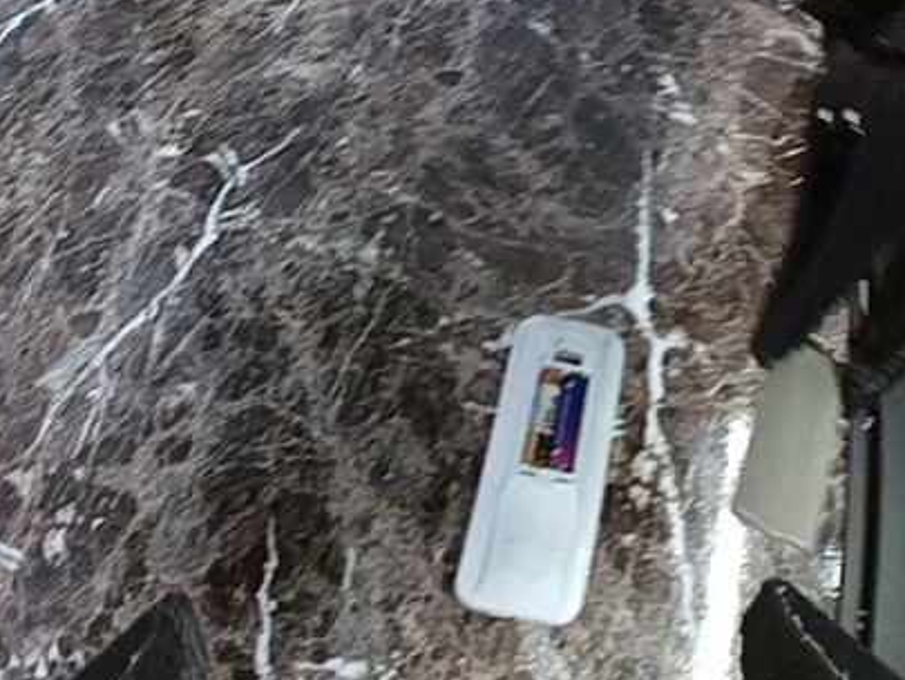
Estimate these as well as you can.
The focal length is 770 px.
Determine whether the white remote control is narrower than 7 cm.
yes
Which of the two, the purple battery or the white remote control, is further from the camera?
the purple battery
